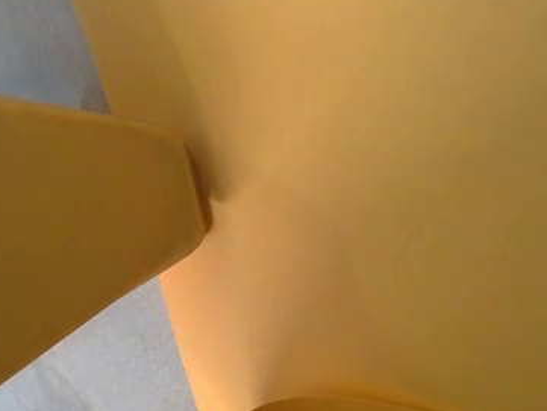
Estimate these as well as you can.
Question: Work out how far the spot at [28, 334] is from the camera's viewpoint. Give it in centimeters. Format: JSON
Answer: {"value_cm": 6.0}

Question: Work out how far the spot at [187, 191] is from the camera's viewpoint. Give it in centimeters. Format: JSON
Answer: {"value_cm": 7.6}

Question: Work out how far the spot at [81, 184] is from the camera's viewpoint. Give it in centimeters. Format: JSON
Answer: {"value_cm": 6.6}

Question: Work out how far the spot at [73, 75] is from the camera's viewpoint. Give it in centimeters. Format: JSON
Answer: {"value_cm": 10.3}

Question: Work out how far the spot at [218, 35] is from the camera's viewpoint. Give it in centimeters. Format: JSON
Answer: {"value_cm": 7.0}

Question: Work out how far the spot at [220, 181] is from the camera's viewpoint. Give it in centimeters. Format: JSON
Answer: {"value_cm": 8.0}

